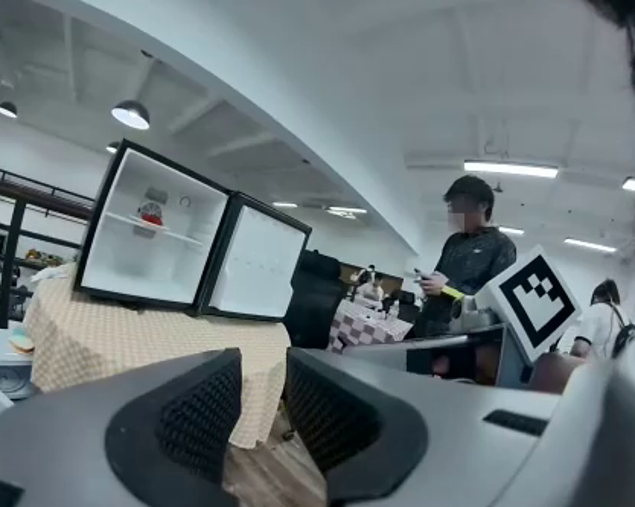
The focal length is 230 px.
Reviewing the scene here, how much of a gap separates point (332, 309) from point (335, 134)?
1901 millimetres

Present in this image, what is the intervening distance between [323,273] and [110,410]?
1.79 m

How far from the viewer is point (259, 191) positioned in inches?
209.86

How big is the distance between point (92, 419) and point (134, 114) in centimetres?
312.3

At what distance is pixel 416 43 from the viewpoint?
188.8cm

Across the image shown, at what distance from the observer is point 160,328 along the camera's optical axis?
558 mm

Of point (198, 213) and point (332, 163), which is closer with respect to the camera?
point (198, 213)

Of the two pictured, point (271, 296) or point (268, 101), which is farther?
point (268, 101)

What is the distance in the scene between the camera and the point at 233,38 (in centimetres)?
126.3

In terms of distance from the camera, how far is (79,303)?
1.413ft

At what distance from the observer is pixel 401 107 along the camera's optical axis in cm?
292.7

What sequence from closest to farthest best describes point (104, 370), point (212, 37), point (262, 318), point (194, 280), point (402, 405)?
point (402, 405) < point (104, 370) < point (194, 280) < point (262, 318) < point (212, 37)

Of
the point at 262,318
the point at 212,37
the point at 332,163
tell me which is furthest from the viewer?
the point at 332,163

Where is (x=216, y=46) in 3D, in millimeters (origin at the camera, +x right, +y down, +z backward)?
(-649, -1526, -1180)

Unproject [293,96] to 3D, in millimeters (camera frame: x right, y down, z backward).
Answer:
(-164, -1452, -1853)

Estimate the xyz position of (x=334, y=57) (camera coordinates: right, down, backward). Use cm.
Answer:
(31.4, -222.6, -215.4)

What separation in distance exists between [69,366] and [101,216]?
395mm

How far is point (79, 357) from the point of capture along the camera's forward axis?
31.2 centimetres

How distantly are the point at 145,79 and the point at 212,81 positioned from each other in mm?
2585

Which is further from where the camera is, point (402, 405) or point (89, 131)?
point (89, 131)

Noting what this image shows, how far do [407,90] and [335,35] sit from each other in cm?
118.9

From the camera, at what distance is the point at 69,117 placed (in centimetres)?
222.0

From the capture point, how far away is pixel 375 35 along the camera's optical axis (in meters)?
1.88
